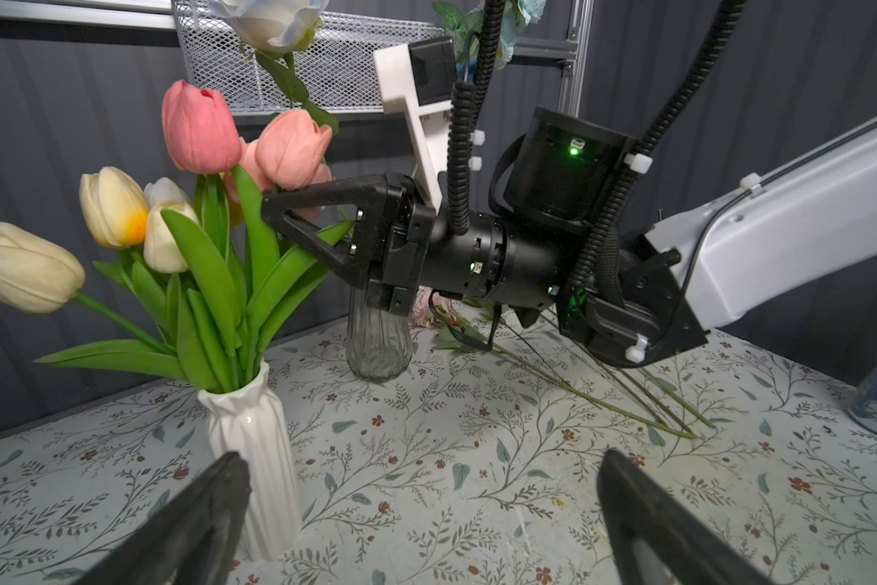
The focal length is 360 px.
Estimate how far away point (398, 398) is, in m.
0.504
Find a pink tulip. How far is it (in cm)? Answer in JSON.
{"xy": [201, 135], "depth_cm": 21.8}
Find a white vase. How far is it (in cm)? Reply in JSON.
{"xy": [247, 428], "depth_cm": 27.6}
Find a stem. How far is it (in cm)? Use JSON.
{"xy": [101, 308], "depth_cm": 21.5}
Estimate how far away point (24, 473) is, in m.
0.409
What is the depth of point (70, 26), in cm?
40.1
